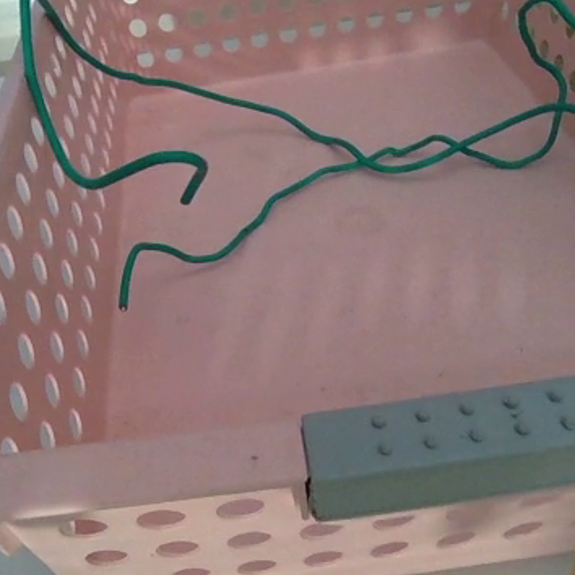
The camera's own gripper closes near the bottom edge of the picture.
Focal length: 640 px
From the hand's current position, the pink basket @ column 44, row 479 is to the left.
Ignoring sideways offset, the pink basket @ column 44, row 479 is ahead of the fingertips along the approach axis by 0.6 cm.
